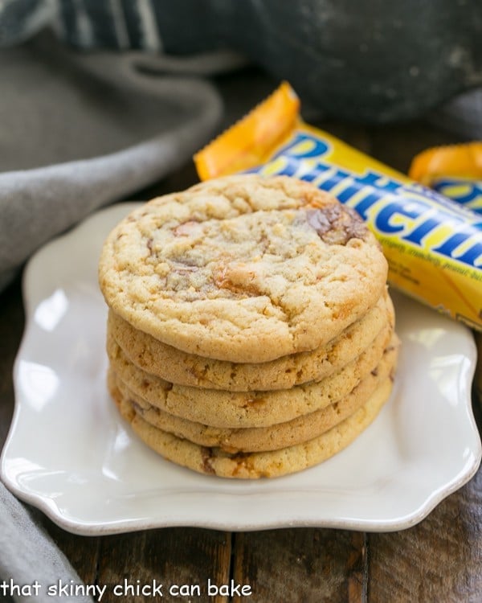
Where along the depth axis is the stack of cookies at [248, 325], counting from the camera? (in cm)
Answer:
approximately 31.1 centimetres
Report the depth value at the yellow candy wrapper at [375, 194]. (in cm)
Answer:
approximately 39.6 centimetres
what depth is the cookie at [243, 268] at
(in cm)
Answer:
approximately 32.7 centimetres
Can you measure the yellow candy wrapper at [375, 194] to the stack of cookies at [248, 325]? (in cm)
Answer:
approximately 10.6 centimetres
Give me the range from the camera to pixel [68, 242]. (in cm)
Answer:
approximately 40.7 centimetres
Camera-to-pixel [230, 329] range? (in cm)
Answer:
approximately 31.1 centimetres
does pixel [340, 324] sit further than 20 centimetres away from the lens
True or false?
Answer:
true
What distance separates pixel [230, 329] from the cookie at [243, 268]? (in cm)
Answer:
approximately 2.4 centimetres
